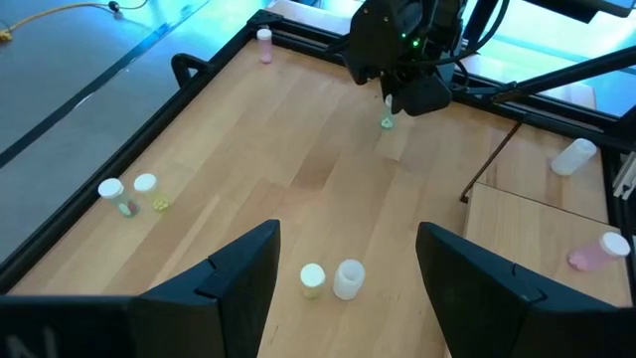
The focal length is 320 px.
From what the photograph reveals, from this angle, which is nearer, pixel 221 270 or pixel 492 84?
pixel 221 270

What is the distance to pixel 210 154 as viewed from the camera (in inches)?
20.48

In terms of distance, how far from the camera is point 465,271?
0.251 feet

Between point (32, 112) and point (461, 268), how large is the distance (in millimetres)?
2305

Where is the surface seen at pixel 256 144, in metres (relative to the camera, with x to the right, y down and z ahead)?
(-0.107, -0.062, 0.537)

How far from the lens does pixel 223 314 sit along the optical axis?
0.199 feet

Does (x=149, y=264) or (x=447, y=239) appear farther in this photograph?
(x=149, y=264)

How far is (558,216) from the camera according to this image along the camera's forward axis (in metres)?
0.44

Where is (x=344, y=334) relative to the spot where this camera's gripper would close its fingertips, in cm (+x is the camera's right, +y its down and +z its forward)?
(1.8, 16.4, 27.5)

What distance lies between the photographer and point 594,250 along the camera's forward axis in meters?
0.37

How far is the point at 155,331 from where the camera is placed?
4.0 cm

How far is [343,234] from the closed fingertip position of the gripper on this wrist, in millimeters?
352

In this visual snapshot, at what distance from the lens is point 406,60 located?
427 millimetres

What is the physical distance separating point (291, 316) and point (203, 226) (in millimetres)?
176

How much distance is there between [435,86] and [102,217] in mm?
491

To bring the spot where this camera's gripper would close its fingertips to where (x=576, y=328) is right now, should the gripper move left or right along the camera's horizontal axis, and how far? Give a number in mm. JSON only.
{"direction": "right", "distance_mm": 28}

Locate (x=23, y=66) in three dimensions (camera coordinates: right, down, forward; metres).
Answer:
(-1.774, -0.689, 1.898)

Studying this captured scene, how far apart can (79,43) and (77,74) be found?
12.18 inches

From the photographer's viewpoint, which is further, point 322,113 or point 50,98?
point 50,98

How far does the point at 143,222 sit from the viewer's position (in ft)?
1.47

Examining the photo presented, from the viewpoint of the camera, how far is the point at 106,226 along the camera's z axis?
0.44m

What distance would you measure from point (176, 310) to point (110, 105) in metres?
2.11

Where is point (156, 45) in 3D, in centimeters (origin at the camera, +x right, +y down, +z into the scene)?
(-107.3, -89.1, 208.0)

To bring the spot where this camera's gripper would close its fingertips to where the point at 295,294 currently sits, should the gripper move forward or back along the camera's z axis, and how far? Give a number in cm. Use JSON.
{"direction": "forward", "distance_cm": 29.7}

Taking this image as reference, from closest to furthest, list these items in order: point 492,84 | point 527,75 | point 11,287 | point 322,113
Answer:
point 11,287 < point 322,113 < point 492,84 < point 527,75

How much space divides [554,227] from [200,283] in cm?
50.1

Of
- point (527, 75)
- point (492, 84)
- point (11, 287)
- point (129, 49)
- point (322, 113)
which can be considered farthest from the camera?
point (129, 49)
